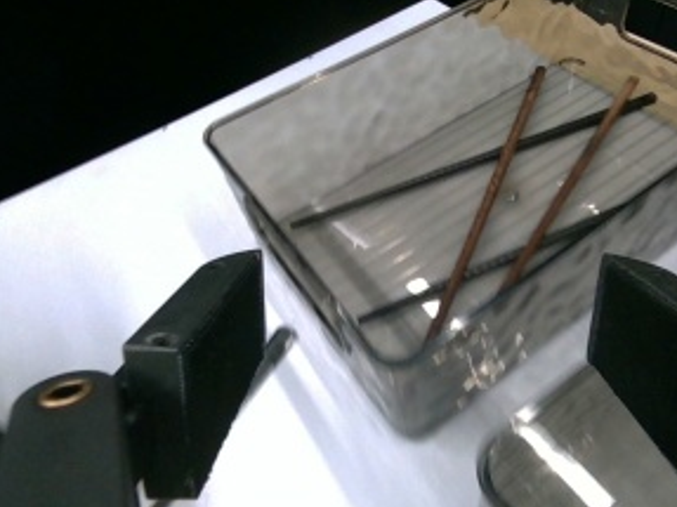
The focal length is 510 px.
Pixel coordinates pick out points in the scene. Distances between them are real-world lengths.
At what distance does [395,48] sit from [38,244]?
9.74 inches

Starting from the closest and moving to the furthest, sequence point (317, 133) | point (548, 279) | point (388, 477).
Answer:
point (548, 279) → point (388, 477) → point (317, 133)

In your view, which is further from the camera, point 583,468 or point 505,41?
point 505,41

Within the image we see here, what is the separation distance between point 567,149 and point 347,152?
131mm

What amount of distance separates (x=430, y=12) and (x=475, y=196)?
0.693 ft

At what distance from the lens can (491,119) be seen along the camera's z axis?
324mm

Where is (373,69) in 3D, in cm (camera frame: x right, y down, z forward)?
(1.9, -9.9, 27.2)

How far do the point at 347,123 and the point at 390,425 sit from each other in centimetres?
16.2

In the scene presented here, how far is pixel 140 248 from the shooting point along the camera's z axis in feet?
1.026

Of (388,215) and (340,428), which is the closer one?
(340,428)

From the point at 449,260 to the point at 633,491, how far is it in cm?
12.8

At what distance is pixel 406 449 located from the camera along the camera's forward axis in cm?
21.2

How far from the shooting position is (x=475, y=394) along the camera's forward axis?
0.217 metres

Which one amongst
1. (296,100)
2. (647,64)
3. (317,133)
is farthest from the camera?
(647,64)

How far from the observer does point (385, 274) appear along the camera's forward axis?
0.875 ft

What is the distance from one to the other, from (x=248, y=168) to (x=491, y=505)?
198 mm

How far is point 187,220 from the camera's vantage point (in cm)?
32.0

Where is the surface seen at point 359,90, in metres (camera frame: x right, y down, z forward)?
(0.012, -0.088, 0.277)

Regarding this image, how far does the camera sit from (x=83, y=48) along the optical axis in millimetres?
423

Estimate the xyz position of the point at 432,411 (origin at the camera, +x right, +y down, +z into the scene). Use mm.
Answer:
(37, 62, 199)

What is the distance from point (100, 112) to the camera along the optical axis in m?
0.454

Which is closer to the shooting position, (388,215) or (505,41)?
(388,215)

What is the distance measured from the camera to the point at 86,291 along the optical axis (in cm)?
30.1
